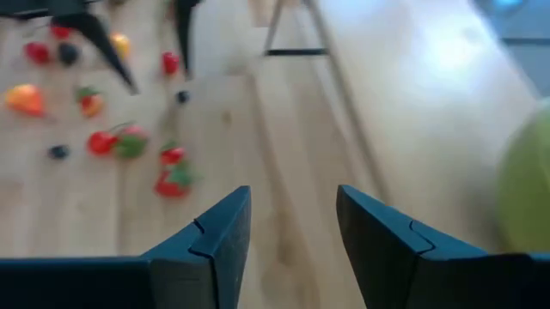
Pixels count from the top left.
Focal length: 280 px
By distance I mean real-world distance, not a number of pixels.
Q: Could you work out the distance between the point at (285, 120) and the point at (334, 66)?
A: 5.7 in
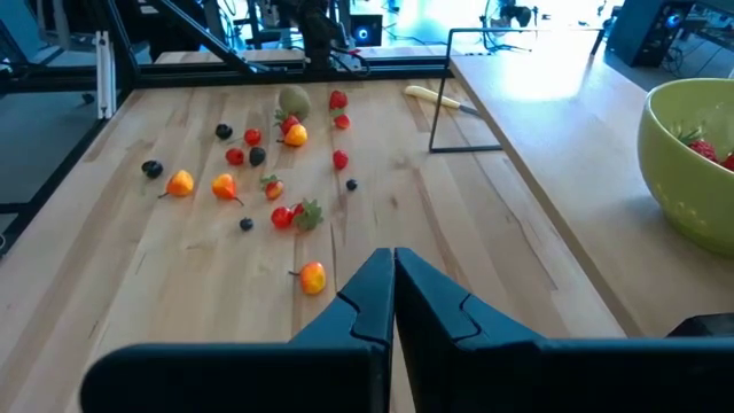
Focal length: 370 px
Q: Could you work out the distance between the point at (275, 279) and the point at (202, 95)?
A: 18.3 in
